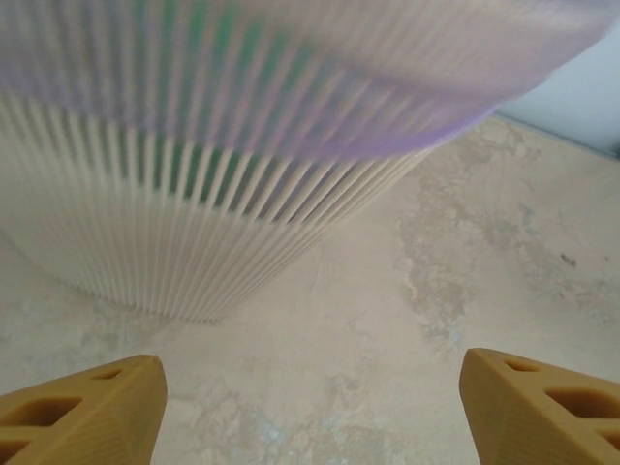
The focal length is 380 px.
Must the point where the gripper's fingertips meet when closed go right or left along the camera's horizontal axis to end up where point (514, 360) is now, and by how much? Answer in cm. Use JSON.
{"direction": "right", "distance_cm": 4.5}

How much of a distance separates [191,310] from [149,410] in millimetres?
201

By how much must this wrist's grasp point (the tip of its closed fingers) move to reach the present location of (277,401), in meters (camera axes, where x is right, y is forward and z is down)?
(-0.024, 0.215, 0.106)

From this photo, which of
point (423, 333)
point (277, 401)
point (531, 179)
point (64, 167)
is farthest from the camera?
point (531, 179)

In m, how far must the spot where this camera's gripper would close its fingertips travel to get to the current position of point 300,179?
0.054

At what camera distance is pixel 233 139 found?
9.7cm

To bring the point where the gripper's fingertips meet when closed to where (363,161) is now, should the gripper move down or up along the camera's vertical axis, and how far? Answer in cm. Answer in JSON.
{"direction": "up", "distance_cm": 5.4}

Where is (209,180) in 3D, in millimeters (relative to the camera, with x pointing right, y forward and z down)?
(-31, 120, -16)

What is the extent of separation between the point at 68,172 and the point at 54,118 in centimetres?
3.1

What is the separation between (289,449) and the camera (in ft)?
0.967

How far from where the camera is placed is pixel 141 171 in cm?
12.2

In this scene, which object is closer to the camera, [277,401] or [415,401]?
[277,401]

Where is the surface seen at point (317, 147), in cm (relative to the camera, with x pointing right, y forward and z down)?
(0.3, 9.8, -2.1)

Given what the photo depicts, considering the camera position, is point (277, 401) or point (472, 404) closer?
point (472, 404)

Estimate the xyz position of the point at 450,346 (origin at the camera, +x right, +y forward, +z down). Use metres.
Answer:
(0.155, 0.401, 0.124)

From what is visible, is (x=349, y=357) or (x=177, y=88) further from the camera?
(x=349, y=357)

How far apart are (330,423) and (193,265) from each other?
0.207 metres

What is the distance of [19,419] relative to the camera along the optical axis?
68 millimetres

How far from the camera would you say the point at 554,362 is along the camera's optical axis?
44.9cm

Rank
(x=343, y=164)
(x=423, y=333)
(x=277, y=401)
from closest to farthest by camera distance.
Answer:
1. (x=343, y=164)
2. (x=277, y=401)
3. (x=423, y=333)

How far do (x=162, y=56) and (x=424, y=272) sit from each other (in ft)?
1.315

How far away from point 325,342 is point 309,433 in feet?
0.252

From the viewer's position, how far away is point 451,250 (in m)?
0.469

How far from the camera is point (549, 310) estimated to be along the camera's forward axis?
1.605ft

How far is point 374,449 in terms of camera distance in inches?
12.62

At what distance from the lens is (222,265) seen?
18.7 centimetres

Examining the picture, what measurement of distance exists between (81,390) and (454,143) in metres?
0.599
